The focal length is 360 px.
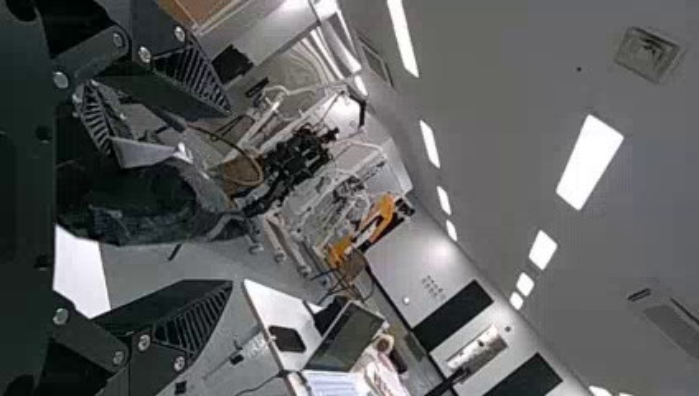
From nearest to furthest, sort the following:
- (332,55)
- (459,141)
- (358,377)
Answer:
(358,377) < (459,141) < (332,55)

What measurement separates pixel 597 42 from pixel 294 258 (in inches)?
145.32

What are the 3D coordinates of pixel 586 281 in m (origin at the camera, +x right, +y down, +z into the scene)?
(2.806, 1.034, 4.317)

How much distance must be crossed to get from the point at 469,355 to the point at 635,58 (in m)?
7.961

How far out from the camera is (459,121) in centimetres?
449.6

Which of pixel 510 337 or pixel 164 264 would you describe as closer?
pixel 164 264

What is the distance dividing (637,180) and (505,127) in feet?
4.388

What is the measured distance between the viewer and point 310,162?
131.52 inches

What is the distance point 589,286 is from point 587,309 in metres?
0.739

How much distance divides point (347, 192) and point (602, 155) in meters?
2.901

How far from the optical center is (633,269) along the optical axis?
10.687 feet

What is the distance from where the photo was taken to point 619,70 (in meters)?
2.029

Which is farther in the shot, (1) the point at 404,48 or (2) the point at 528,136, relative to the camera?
(1) the point at 404,48

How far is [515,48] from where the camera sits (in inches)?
106.21

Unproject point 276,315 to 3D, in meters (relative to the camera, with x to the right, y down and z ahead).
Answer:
(-0.246, 0.373, 1.113)

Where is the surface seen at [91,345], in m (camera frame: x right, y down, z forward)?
(-0.074, 0.042, 0.100)

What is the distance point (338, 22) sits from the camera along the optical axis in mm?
5601

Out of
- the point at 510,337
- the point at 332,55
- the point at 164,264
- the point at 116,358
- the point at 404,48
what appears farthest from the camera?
the point at 510,337

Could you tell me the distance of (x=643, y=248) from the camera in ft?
9.584

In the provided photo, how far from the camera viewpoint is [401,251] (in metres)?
8.774

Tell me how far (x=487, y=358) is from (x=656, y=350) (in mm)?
4825

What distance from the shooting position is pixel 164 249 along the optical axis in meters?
2.252

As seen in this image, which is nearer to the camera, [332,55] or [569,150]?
[569,150]
